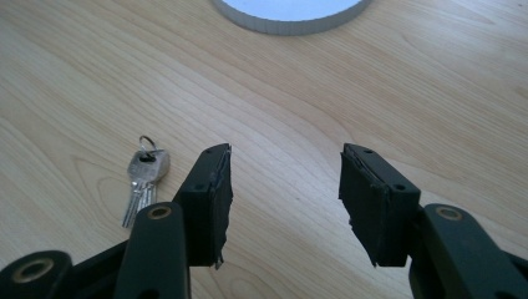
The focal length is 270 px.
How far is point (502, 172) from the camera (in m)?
0.18
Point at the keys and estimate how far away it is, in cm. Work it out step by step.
Pixel: (145, 178)
Opposite edges: (124, 227), (156, 148)
Span in the image = √((156 − 124)² + (227 − 148)²) = 85 px
Physical span ≈ 5.7 cm
Depth = focal length × physical span / span in the image = 270 × 5.7 / 85 = 18.1 cm
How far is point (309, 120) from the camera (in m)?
0.20
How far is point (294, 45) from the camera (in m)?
0.23
